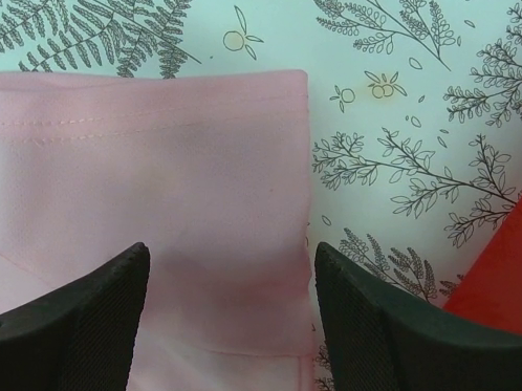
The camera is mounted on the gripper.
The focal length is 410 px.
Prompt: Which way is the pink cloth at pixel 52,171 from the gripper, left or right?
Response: left

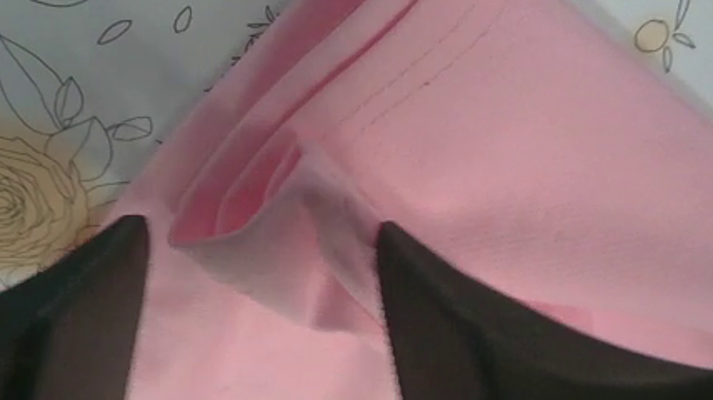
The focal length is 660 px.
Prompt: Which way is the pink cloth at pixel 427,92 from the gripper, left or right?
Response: right

